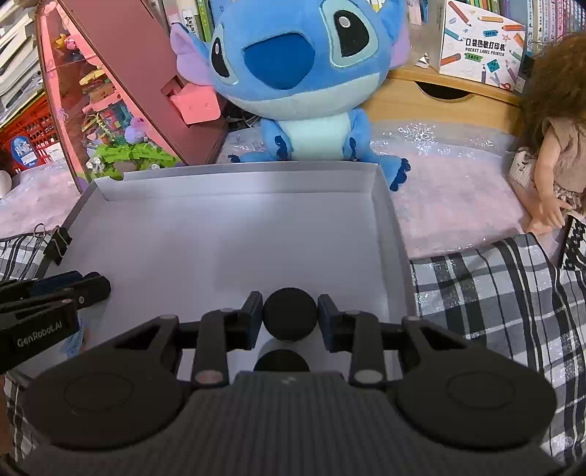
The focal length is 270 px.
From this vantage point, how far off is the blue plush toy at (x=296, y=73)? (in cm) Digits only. 15.7
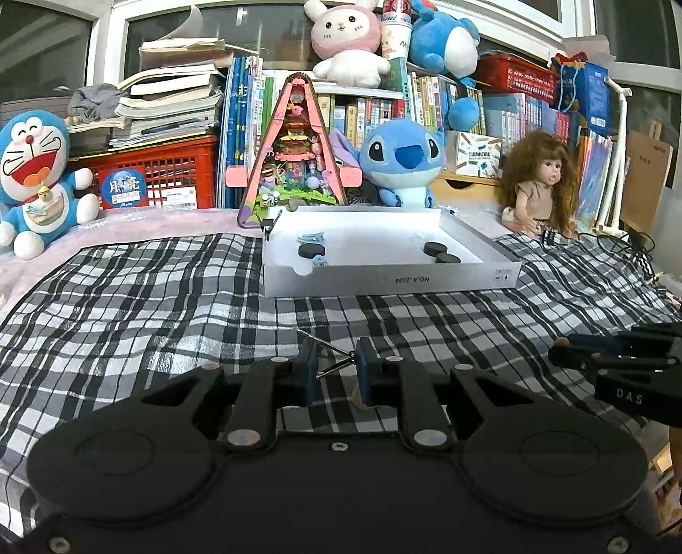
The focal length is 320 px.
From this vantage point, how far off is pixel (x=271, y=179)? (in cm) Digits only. 49.7
